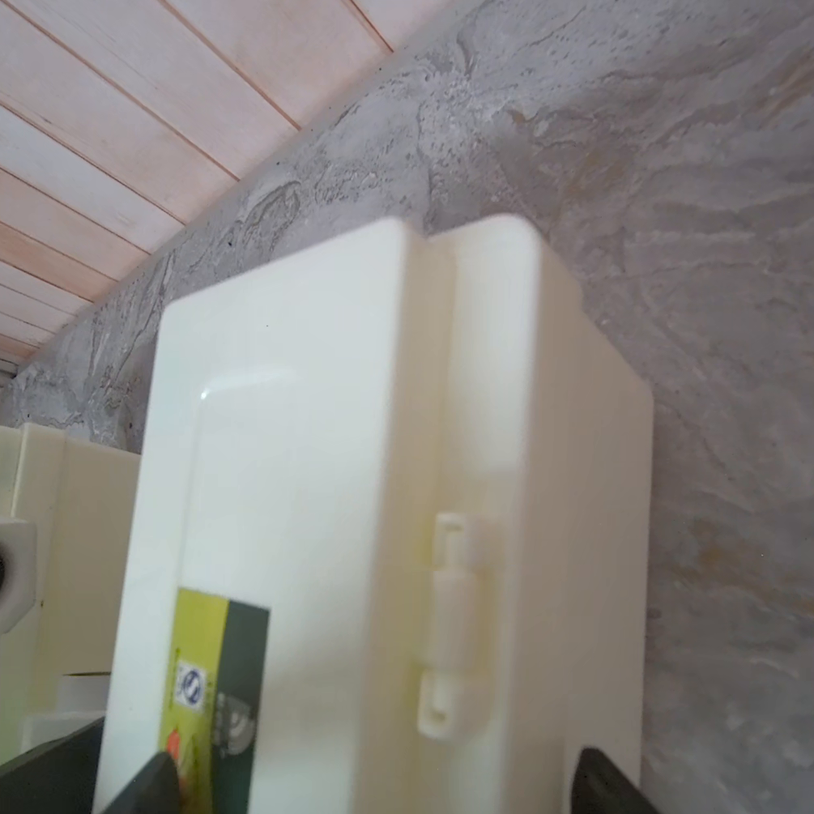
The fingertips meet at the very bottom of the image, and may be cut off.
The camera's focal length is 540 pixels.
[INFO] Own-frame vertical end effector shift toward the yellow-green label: up
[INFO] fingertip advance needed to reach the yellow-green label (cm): 1.2
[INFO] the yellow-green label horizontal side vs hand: left
